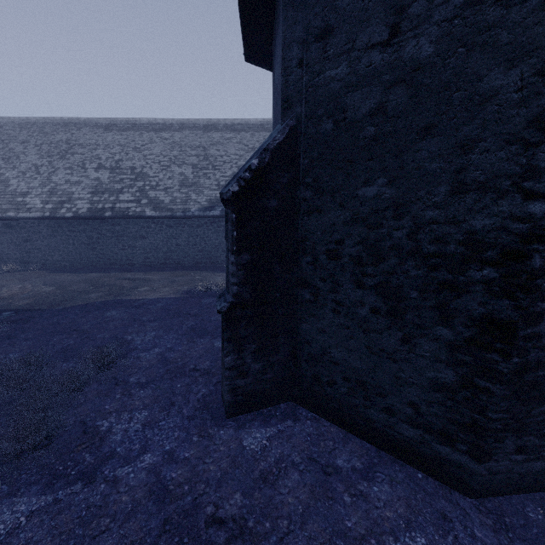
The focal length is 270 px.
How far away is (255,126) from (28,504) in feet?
68.4

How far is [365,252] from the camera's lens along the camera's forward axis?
389 cm

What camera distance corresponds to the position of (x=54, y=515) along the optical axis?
11.8ft

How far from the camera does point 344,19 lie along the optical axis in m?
3.39

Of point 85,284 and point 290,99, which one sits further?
point 85,284

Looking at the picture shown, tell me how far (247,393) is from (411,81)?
5.31 meters

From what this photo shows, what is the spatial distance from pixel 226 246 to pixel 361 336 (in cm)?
264

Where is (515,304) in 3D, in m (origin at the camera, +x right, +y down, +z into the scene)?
(2.67, 0.35, 2.99)

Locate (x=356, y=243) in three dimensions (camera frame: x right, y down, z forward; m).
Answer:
(1.21, -0.43, 3.95)

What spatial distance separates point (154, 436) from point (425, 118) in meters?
6.21

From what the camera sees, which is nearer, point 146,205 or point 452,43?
point 452,43

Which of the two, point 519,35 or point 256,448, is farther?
point 256,448

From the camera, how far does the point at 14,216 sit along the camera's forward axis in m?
14.4

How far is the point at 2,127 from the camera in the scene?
18.3 m

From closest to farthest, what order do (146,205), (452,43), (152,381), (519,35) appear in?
(519,35) → (452,43) → (152,381) → (146,205)

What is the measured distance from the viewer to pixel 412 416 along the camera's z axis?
4016 millimetres

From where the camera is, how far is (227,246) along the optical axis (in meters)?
4.60

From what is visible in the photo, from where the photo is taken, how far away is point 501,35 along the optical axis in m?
2.60

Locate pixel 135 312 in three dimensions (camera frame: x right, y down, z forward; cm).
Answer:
(-484, 143, 965)

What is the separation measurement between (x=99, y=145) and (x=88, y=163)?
76.5 inches

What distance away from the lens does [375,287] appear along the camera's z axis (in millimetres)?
3914

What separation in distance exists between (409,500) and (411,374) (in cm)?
170

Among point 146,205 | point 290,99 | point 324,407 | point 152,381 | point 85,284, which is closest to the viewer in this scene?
point 290,99
